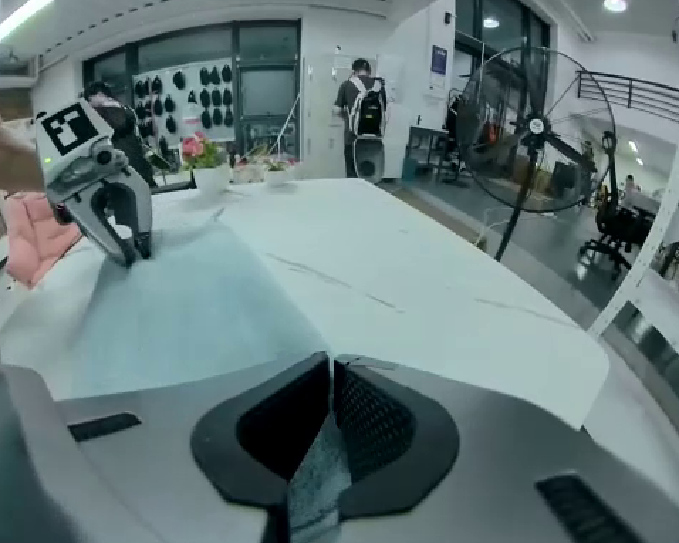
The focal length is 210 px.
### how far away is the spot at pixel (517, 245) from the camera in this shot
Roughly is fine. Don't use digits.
fifty-four inches

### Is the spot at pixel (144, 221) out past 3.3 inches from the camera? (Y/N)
Y

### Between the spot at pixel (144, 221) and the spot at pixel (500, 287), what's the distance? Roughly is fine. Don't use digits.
seventeen inches

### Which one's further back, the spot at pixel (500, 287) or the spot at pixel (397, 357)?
the spot at pixel (500, 287)

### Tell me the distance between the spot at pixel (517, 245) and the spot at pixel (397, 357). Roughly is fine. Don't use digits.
seventy-one inches

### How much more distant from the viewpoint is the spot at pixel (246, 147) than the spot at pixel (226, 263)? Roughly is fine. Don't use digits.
ninety-eight inches

